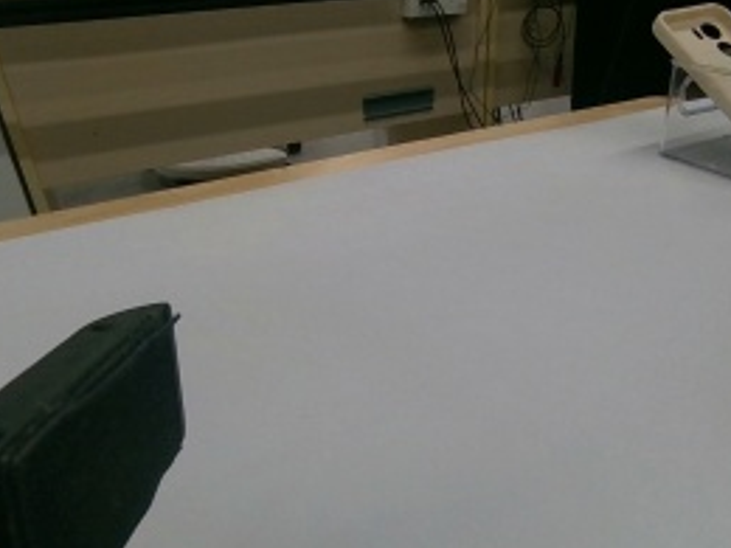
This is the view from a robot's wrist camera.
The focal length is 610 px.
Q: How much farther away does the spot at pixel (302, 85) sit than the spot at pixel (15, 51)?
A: Approx. 272 millimetres
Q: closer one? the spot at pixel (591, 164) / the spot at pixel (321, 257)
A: The spot at pixel (321, 257)
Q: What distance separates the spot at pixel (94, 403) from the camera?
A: Approx. 71 millimetres
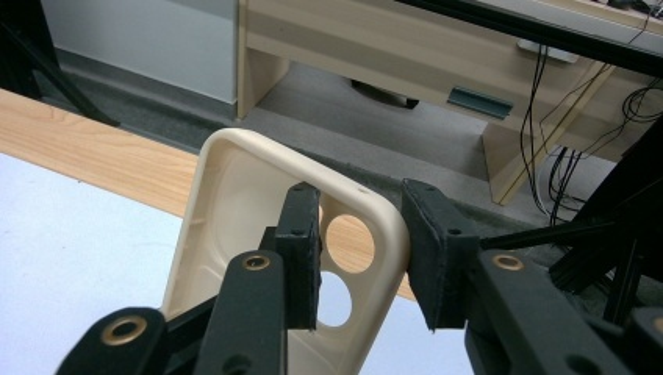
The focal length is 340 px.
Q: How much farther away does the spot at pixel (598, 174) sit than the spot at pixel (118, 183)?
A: Approx. 1238 millimetres
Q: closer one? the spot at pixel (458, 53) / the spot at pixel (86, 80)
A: The spot at pixel (458, 53)
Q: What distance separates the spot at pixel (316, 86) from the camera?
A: Approx. 1889 millimetres
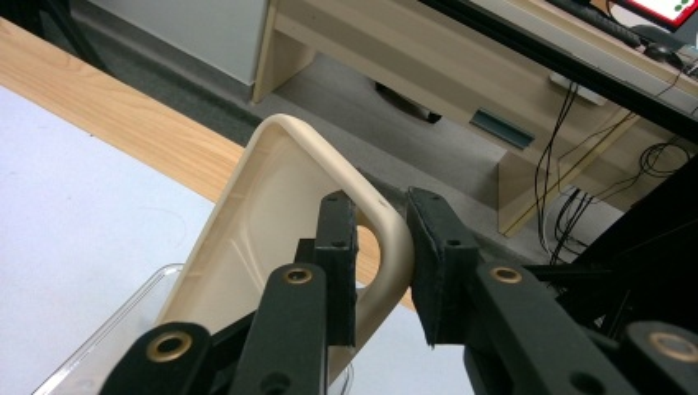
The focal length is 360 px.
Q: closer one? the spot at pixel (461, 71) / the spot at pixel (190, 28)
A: The spot at pixel (461, 71)
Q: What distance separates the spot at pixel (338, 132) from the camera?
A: Approx. 1582 millimetres
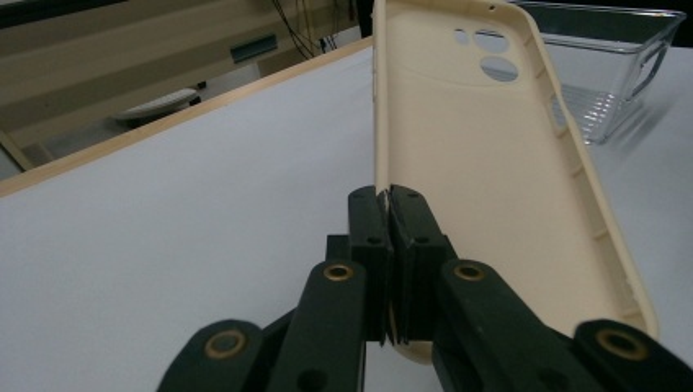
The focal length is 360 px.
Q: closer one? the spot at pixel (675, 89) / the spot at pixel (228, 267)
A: The spot at pixel (228, 267)
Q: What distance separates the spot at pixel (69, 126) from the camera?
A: Approx. 1194 millimetres
